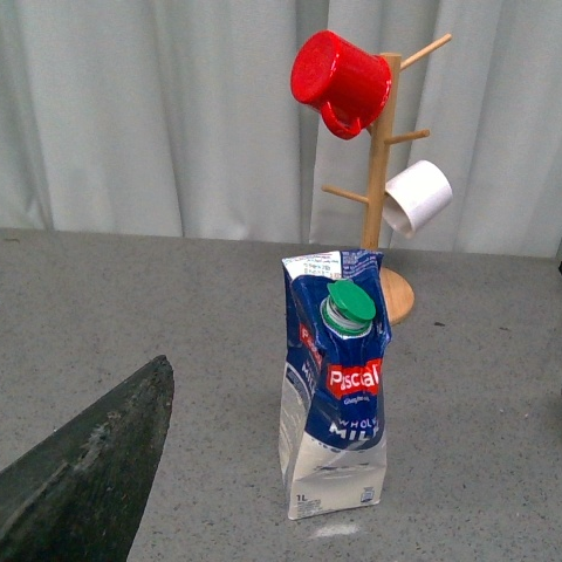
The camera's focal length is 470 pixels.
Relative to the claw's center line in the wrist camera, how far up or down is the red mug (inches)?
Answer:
up 0.8
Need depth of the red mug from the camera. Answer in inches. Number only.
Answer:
15.9
